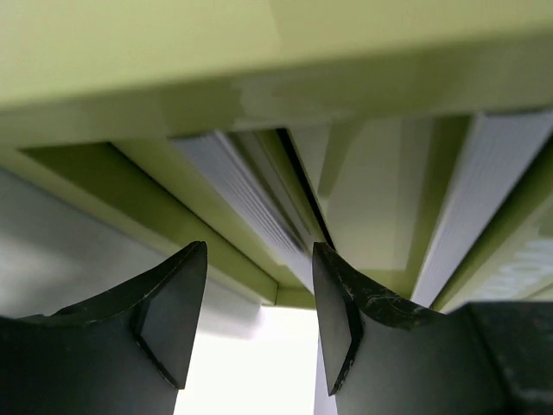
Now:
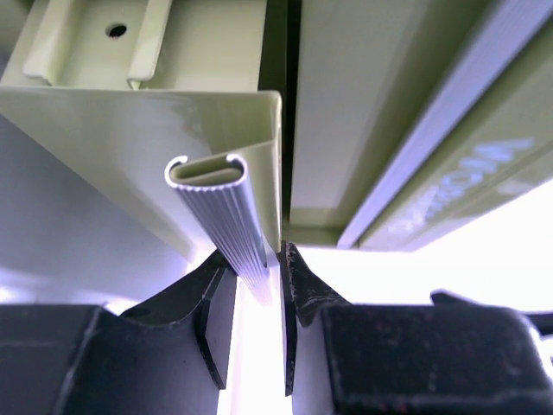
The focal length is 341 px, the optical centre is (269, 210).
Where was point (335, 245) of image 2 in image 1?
hidden
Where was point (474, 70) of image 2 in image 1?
[486, 173]
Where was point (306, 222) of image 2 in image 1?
hidden
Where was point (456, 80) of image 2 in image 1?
[468, 182]
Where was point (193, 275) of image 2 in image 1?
on the gripper
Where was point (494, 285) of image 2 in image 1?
out of view
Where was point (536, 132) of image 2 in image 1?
out of view
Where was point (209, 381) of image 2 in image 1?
on the gripper
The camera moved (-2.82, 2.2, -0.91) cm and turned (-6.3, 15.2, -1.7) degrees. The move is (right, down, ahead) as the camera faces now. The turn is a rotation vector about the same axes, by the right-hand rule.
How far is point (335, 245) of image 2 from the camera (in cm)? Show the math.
In image 1: hidden, so can't triangulate
Estimated depth ≈ 29.7 cm
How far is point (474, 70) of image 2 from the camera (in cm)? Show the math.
In image 1: (486, 173)
Lens distortion: small
Without the rotation = (486, 173) rotated by (6.3, -15.2, 1.7) degrees = (379, 146)
Disparity in x = 379 - 474 = -95 px
Pixels from centre = 379 - 269 = 110 px
Depth = (focal length × move right - pixels from centre × move ahead) / disparity = (341 × (-2.82) - 110 × (-0.91)) / (-95) = (-961.62 - (-100.1)) / (-95) = -861.52 / (-95) = 9.1 cm
